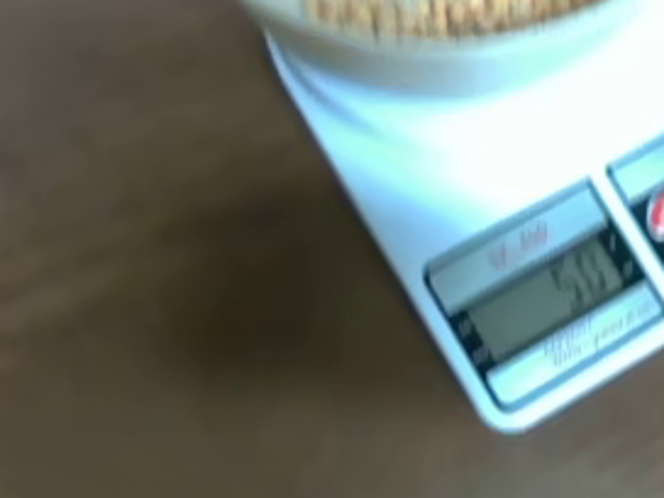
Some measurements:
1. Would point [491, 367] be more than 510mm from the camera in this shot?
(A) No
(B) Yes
(A) No
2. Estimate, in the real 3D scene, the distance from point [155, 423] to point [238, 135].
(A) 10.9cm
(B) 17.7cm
(A) 10.9cm
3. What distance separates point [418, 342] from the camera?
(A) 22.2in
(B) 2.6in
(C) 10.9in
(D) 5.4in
(C) 10.9in
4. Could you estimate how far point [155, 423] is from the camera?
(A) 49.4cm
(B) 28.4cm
(B) 28.4cm
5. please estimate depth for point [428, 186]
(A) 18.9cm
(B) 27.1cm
(B) 27.1cm
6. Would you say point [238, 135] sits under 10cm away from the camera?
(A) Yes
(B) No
(B) No
